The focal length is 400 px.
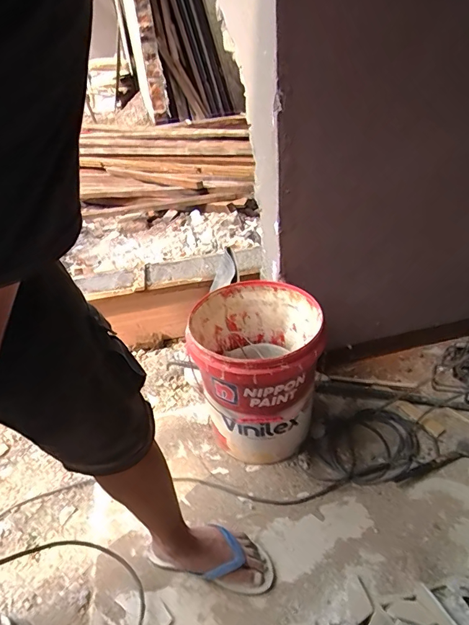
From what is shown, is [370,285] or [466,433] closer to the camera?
[466,433]

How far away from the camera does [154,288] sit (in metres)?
1.449

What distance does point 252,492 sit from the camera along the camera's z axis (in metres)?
0.971

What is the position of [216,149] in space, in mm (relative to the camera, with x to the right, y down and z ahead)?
(-117, -1048, 2579)

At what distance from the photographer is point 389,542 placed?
2.832ft

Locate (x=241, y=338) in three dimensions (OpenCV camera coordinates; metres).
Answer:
(0.020, 0.071, 1.113)

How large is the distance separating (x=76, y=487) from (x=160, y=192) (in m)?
1.656

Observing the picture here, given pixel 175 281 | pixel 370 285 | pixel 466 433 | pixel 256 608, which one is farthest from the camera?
pixel 175 281

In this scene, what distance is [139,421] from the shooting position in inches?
23.85

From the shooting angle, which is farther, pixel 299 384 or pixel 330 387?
pixel 330 387

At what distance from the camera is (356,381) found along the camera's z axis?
1.233 metres

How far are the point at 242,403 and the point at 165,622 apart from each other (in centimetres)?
43.7

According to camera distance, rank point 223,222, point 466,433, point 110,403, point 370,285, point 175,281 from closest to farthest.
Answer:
point 110,403 < point 466,433 < point 370,285 < point 175,281 < point 223,222

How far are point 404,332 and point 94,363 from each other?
115.4 centimetres

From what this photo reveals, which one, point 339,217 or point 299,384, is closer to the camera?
point 299,384

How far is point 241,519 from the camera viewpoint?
0.920 m

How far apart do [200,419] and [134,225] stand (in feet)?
4.436

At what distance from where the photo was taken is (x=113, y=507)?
3.199 ft

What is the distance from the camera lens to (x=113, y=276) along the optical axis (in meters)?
1.486

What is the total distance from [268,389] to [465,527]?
532 mm

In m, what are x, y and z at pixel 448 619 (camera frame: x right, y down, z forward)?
(0.386, 0.554, 0.725)

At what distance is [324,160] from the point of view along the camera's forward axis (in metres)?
1.042

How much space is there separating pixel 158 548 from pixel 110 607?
136 mm
